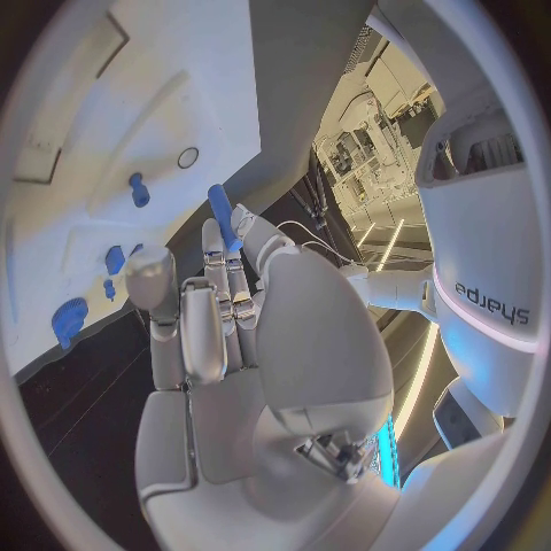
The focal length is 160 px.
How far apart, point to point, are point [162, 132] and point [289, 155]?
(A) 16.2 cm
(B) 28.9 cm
B
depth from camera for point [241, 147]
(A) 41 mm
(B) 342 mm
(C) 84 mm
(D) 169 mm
D
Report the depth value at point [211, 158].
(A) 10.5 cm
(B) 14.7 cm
B
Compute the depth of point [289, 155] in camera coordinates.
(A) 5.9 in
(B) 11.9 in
B
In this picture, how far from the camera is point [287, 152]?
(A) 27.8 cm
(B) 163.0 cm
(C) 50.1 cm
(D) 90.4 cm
A
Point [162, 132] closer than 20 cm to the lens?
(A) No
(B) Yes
B
